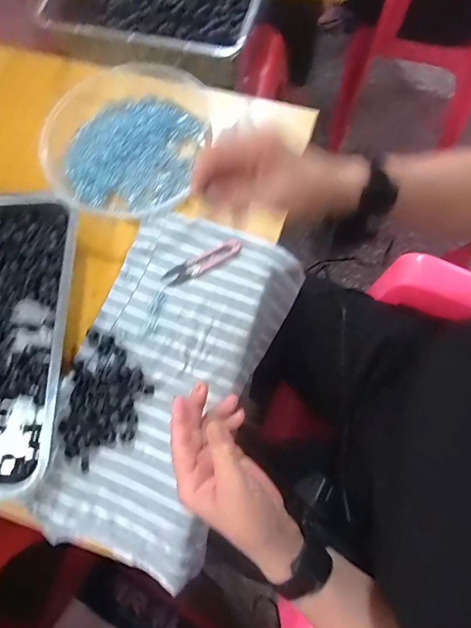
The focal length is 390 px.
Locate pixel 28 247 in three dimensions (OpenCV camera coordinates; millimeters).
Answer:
(-260, -83, 485)

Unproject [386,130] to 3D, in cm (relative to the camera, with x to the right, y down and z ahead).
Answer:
(45.2, -55.0, 115.3)

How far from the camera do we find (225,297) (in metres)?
0.47

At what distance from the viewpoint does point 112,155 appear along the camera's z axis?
0.51 m

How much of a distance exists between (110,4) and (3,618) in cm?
98.7

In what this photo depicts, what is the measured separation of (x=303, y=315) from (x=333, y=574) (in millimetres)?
312

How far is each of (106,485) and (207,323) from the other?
0.21m

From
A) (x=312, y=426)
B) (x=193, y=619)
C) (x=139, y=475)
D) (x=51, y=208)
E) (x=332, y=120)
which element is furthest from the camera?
(x=332, y=120)

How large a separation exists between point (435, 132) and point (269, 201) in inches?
44.93

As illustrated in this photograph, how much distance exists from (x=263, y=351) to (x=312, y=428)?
0.16 m

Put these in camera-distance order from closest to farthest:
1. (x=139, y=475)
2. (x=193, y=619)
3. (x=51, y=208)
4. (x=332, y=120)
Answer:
(x=139, y=475)
(x=51, y=208)
(x=193, y=619)
(x=332, y=120)

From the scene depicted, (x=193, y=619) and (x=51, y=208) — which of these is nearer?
(x=51, y=208)

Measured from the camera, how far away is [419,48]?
0.83m

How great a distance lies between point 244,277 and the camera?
470mm

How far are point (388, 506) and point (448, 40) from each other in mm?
918

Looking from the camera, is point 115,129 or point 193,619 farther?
point 193,619

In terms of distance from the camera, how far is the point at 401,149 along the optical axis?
1.19 meters

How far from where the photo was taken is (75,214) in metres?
0.46

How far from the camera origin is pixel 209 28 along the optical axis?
584 mm

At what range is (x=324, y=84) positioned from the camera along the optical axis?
131.6 centimetres

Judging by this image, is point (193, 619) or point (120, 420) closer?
point (120, 420)

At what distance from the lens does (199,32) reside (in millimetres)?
582

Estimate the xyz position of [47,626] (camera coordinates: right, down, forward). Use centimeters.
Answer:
(-31.4, 52.2, 64.2)
